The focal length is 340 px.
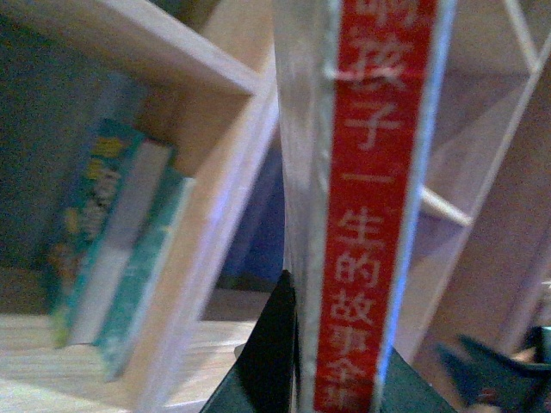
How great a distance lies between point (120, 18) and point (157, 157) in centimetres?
14.4

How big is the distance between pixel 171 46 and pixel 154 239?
0.18m

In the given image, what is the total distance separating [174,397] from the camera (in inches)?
14.55

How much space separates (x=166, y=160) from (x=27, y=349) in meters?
0.24

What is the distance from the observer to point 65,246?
1.395ft

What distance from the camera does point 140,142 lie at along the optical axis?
353mm

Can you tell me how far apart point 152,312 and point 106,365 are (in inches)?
3.43

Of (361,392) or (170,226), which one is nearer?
(361,392)

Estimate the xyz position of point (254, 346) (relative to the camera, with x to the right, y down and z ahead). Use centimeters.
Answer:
(-0.4, 2.7, 6.9)

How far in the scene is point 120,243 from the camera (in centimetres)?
36.7

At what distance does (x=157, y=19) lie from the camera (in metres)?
0.25

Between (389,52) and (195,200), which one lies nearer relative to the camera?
(389,52)

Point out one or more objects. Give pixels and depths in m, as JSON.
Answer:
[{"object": "thin white book", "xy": [379, 198], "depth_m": 0.051}]

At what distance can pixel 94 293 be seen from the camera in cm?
36.8

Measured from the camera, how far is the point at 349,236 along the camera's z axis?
5.5cm

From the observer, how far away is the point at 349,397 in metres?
0.06

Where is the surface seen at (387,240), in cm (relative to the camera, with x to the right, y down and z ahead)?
(1.8, 0.5, 5.3)
